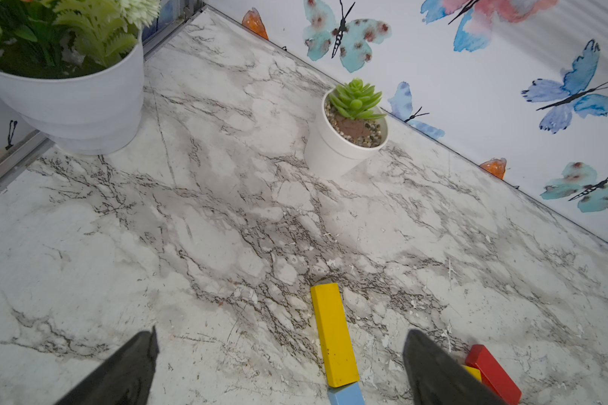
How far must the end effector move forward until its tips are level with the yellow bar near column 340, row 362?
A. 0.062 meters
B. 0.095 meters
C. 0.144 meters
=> B. 0.095 meters
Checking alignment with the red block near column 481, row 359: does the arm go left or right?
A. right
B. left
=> A. right
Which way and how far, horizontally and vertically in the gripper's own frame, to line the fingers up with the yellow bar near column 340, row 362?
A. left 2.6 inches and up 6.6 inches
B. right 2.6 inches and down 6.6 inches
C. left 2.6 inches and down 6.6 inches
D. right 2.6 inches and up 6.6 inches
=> B. right 2.6 inches and down 6.6 inches
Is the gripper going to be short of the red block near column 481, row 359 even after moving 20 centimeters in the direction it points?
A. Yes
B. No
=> B. No
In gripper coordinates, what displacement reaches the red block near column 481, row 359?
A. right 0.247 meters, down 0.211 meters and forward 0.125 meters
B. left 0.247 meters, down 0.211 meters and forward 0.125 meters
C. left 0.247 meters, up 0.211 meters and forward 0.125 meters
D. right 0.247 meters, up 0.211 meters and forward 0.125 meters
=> A. right 0.247 meters, down 0.211 meters and forward 0.125 meters
